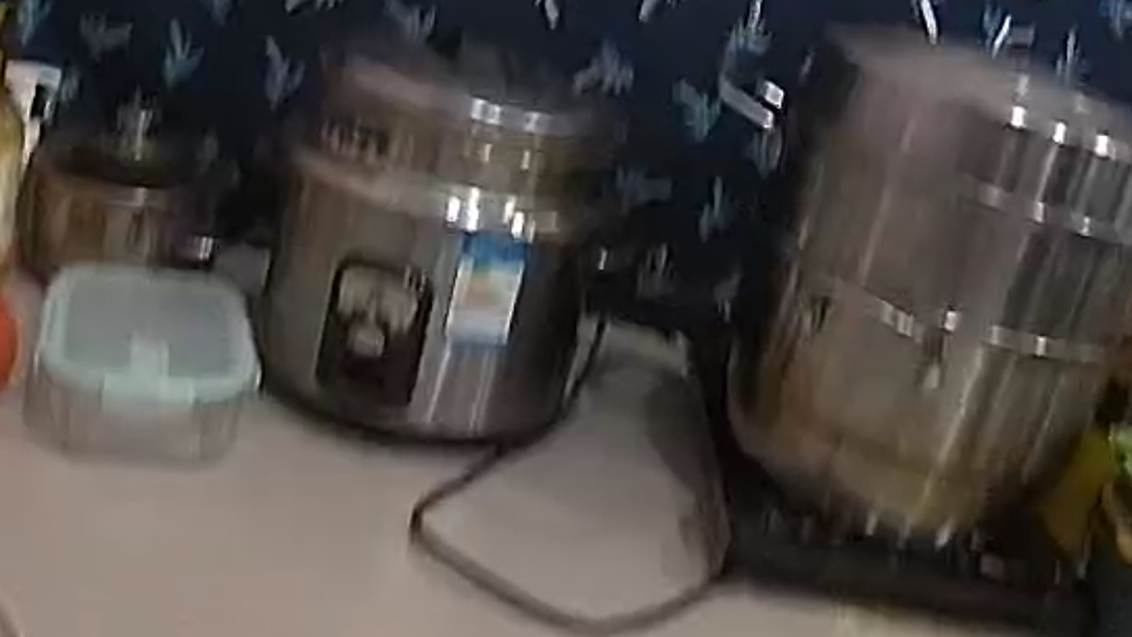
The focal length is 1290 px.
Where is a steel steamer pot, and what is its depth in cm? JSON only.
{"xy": [974, 230], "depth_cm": 77.6}
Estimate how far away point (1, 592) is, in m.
0.635
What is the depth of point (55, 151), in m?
0.980
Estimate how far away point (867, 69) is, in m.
0.805
